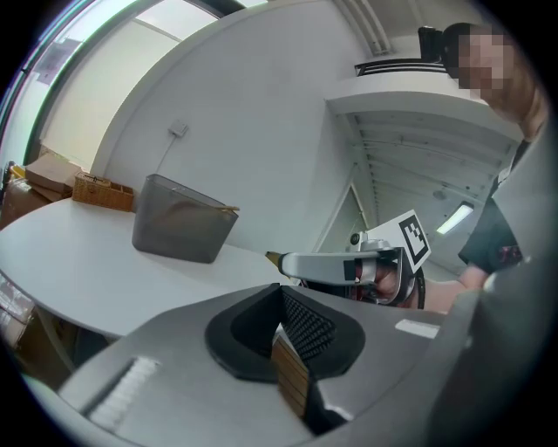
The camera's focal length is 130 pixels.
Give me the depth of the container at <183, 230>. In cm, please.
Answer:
Approximately 39.1 centimeters
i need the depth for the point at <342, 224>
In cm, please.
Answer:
Approximately 285.5 centimeters
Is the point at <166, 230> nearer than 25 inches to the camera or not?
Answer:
Yep
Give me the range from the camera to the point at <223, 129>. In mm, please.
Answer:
Approximately 692 millimeters
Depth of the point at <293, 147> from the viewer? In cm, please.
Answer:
Approximately 108.1 centimeters
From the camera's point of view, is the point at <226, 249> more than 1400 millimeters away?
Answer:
Nope
